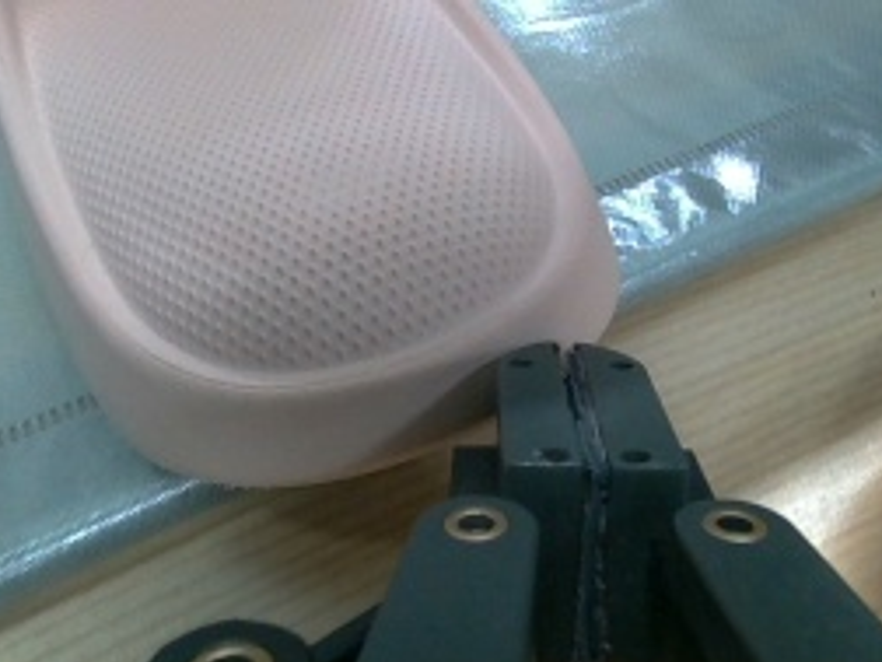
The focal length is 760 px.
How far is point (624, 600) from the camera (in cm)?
8.1
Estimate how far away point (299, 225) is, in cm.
10.9
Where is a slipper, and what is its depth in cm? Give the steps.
Pixel: (302, 229)
Opposite edges: (44, 271), (560, 128)
Size in the image = √((560 − 44)² + (271 − 128)²) = 535 px
Physical size ≈ 8.2 cm
Depth = focal length × physical size / size in the image = 760 × 8.2 / 535 = 11.6 cm
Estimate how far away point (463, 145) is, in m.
0.120
